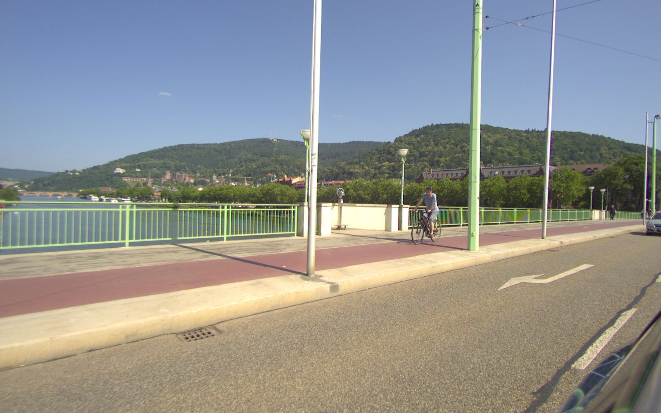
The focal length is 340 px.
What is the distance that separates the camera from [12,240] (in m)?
6.99

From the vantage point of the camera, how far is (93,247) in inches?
312

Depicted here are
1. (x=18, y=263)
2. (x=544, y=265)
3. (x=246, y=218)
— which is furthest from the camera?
(x=246, y=218)

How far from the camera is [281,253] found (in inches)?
318

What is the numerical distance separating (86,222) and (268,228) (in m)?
4.74

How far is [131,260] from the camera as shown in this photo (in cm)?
670

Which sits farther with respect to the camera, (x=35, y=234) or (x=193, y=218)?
(x=193, y=218)

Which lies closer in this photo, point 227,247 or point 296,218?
point 227,247

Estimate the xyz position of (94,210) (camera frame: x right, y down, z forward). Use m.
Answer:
(-5.32, 0.18, 7.87)

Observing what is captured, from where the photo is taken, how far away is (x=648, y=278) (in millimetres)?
7148

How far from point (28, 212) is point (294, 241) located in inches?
242

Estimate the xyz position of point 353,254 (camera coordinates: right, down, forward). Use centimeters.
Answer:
(66, 121, 820)

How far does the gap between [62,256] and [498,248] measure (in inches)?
434

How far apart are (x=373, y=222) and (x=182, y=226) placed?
8.08m

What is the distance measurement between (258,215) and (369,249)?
3.66 m

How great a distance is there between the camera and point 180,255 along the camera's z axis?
7.32 metres

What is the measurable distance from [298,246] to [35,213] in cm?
577

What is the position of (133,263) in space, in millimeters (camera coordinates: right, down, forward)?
(-3660, 1114, 6493)

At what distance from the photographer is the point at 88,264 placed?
20.5 ft

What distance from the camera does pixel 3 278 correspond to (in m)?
5.09

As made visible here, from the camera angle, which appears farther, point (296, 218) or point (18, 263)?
point (296, 218)

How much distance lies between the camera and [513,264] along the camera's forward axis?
8.80 metres

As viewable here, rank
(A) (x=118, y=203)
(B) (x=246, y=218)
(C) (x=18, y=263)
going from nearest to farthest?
(C) (x=18, y=263) < (A) (x=118, y=203) < (B) (x=246, y=218)
